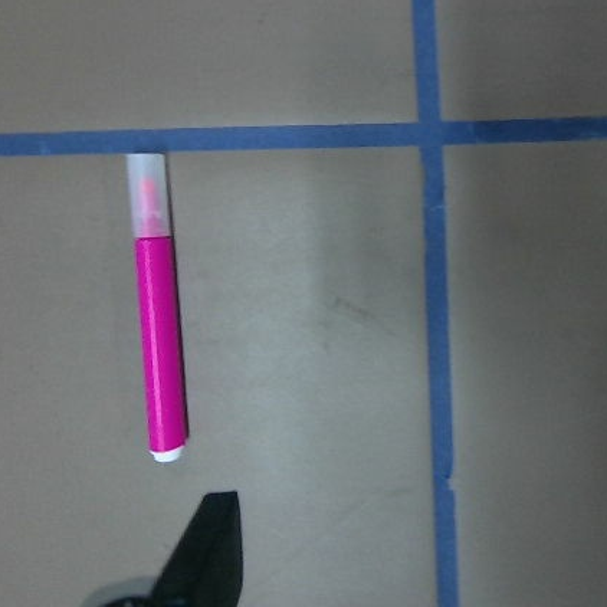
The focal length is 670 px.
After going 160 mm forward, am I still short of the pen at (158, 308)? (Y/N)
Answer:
N
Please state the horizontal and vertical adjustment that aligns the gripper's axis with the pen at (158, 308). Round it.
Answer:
left 4 in, up 1 in
